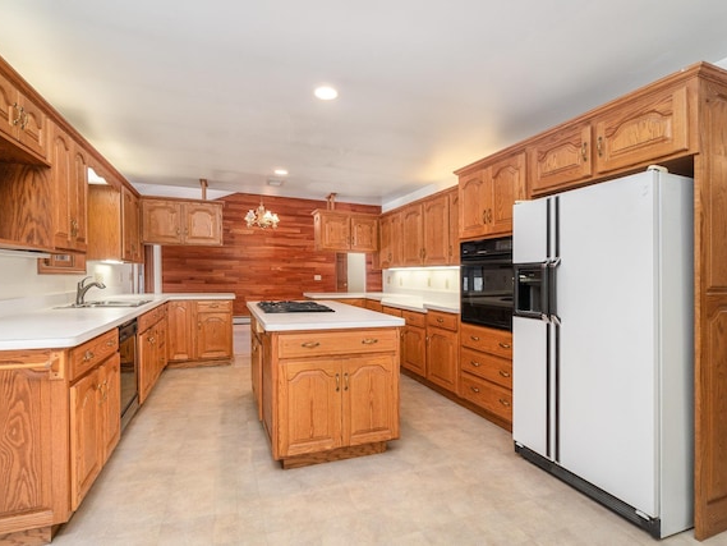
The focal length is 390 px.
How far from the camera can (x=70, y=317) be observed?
247 cm

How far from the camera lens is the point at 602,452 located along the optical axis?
1923mm

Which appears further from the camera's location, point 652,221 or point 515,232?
point 515,232

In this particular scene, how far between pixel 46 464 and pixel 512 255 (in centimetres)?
269

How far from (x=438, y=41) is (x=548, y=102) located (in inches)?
44.9

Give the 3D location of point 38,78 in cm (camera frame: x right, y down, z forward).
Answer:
(-202, -121, 248)

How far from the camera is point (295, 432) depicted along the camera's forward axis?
91.2 inches

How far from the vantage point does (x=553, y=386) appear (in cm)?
221

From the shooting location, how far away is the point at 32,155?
2.23 meters

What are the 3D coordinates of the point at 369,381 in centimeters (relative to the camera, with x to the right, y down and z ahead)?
(4, 69, 247)

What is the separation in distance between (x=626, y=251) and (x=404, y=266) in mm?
3443

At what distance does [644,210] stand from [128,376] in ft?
11.1

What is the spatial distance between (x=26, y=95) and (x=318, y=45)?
1.57 metres

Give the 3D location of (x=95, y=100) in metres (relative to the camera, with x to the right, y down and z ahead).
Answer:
(-1.89, -1.22, 2.80)

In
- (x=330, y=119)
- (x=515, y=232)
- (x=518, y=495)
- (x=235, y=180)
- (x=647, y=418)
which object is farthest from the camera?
(x=235, y=180)

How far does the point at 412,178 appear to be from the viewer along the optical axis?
16.4 ft

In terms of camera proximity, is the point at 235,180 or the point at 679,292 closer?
the point at 679,292

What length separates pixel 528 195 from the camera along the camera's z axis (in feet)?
9.00

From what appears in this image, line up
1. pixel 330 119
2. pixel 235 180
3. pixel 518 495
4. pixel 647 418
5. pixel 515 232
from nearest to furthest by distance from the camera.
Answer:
pixel 647 418 < pixel 518 495 < pixel 515 232 < pixel 330 119 < pixel 235 180

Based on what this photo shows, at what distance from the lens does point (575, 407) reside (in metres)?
2.07

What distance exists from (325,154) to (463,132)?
1.42m

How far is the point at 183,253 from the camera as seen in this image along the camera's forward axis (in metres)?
7.62

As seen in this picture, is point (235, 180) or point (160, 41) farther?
point (235, 180)
